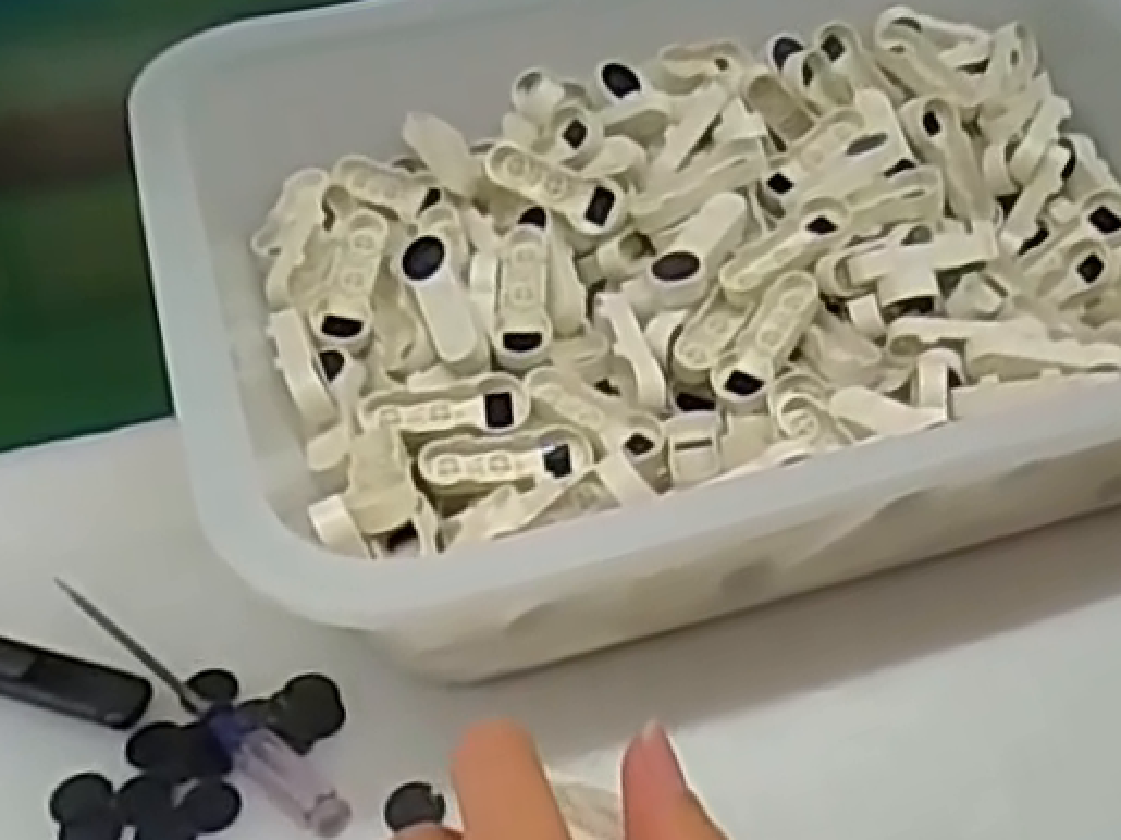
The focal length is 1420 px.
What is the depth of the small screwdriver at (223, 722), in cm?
38.0
